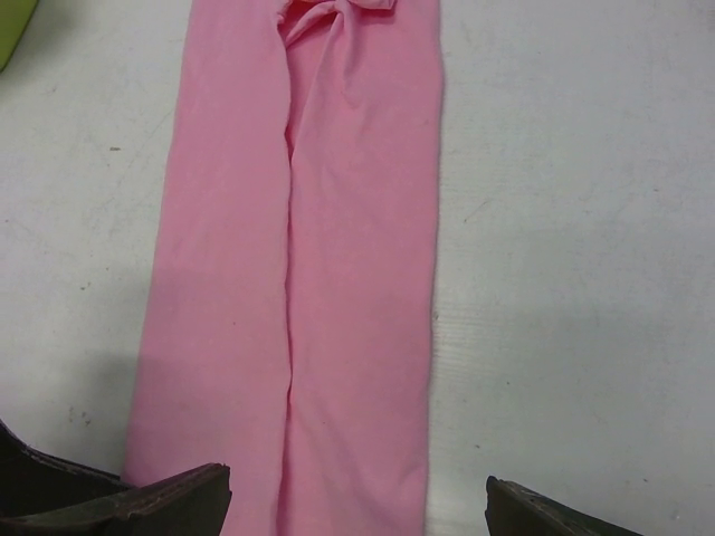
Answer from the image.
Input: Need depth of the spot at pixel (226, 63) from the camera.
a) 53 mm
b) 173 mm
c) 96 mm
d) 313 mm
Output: d
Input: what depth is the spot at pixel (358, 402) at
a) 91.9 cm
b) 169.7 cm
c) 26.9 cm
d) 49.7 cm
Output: c
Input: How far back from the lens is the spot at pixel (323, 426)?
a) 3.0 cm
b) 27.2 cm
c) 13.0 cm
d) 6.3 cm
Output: b
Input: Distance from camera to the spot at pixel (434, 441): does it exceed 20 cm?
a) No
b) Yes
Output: b
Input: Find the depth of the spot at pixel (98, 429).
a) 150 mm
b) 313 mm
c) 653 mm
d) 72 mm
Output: b
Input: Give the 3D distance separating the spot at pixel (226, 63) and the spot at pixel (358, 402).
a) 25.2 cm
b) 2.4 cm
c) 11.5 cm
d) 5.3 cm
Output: a
